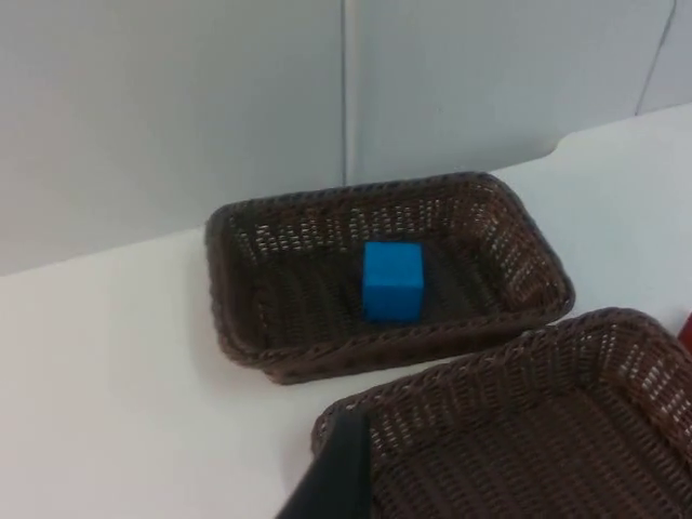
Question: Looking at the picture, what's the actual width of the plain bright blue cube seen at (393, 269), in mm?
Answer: Roughly 49 mm.

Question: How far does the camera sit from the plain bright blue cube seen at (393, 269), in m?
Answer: Roughly 0.558 m.

